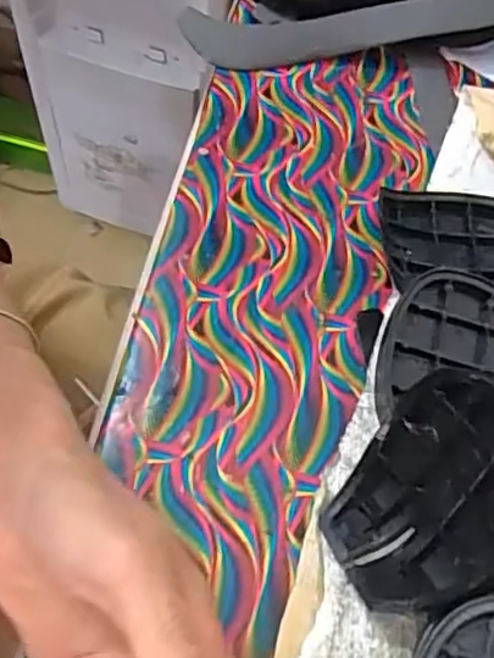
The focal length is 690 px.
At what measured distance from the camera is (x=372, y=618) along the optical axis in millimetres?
350

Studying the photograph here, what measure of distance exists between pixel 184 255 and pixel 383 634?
0.24 metres

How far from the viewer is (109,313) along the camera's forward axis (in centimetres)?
52.5

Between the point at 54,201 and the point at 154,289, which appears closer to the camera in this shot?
the point at 154,289

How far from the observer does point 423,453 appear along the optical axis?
1.158 ft

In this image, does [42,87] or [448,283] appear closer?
[448,283]

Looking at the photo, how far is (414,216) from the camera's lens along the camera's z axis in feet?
1.49

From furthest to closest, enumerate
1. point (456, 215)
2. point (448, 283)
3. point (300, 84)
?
point (300, 84) > point (456, 215) > point (448, 283)

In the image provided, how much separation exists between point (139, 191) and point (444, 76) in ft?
2.22

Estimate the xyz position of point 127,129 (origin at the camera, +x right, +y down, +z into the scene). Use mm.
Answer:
(-172, -290, 995)

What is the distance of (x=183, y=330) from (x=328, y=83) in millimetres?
238

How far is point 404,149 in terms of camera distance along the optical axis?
19.51 inches

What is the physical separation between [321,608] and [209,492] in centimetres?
8.0

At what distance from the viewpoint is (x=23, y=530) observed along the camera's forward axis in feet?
0.88

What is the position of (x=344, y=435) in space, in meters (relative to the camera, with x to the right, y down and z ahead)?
(0.055, 0.059, 0.391)

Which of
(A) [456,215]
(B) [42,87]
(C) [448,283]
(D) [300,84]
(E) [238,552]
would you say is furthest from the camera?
(B) [42,87]

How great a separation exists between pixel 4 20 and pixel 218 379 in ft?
3.92

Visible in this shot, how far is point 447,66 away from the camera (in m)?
0.55

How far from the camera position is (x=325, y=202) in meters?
0.47

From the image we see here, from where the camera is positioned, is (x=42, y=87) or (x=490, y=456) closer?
(x=490, y=456)

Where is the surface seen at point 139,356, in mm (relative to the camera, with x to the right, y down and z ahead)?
(-61, 15, 409)

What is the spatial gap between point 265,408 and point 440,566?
12.5 centimetres

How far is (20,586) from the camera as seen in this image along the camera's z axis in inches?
11.03
